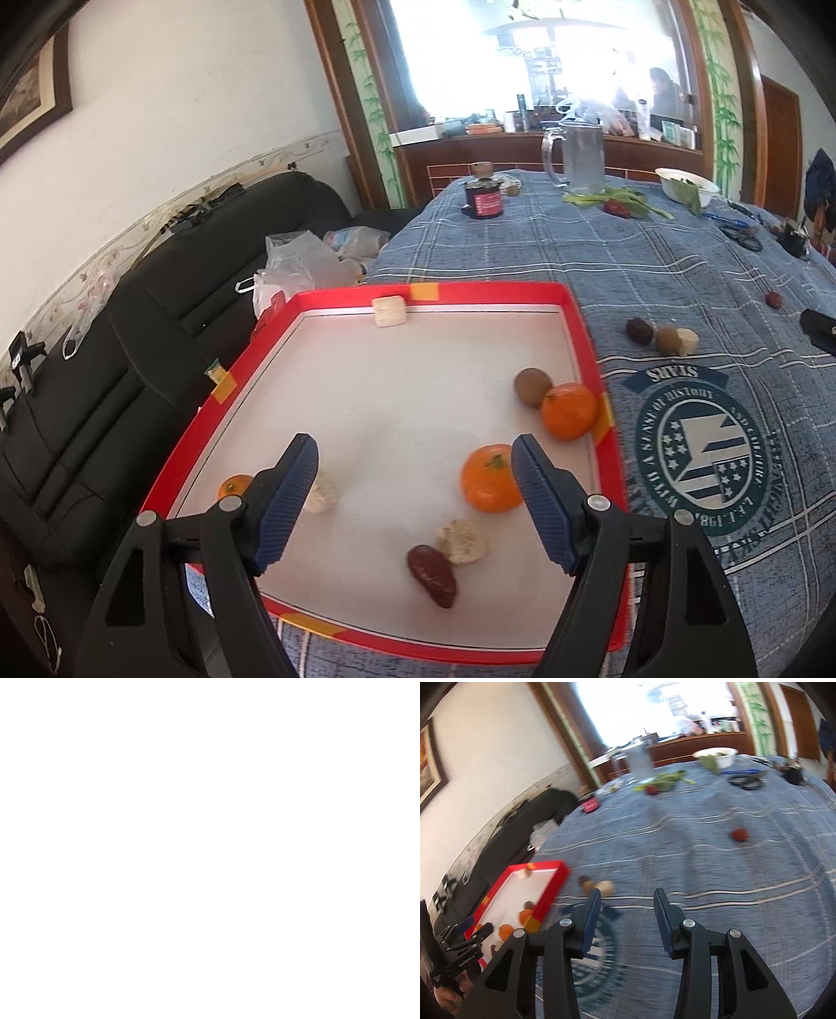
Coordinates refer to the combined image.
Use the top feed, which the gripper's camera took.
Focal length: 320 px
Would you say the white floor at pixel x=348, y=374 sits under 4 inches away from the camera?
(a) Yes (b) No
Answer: b
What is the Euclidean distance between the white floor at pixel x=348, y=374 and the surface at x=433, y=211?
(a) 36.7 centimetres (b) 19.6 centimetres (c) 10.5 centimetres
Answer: a
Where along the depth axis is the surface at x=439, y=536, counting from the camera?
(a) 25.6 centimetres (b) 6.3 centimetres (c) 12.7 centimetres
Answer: c
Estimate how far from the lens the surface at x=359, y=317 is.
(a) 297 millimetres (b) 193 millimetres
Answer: a
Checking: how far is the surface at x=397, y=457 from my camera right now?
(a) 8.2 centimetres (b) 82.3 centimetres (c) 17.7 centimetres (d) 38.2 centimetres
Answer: c
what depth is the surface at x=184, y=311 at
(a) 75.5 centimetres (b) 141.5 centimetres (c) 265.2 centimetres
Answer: a
